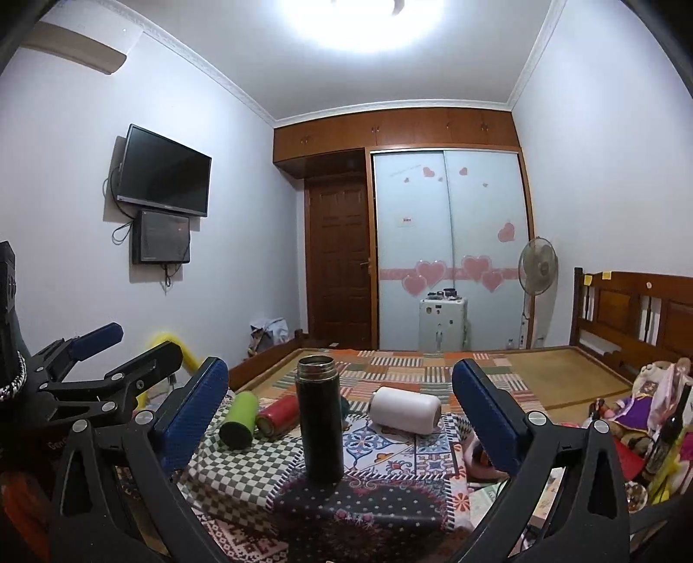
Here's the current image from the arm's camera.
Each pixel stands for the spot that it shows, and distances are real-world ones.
the spot at (475, 202)–the spot at (409, 386) distance ... 1.82 m
the spot at (276, 163)–the spot at (165, 210) distance ... 1.67 m
the spot at (388, 364)–the spot at (228, 482) distance ... 1.18 m
depth diff the spot at (276, 163) - the spot at (388, 364) ... 1.21 m
